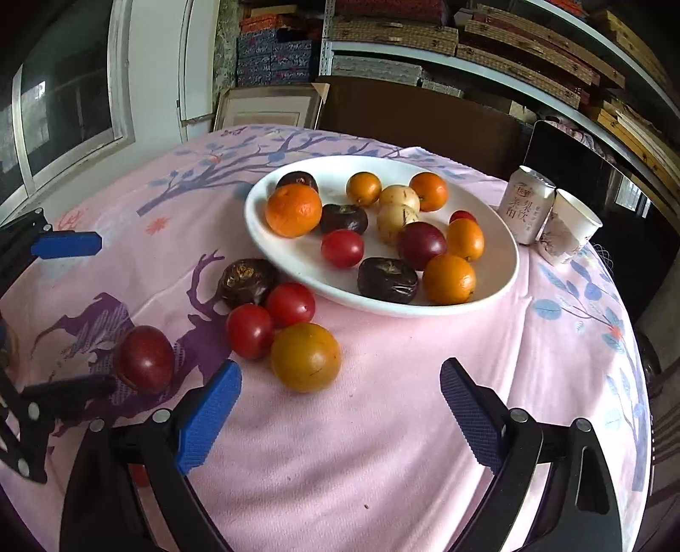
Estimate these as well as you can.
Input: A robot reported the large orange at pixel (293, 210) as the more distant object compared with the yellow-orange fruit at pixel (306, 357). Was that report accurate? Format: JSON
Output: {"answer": "yes"}
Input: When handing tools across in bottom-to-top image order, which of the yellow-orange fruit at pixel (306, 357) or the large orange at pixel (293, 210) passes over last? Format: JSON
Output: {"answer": "the large orange"}
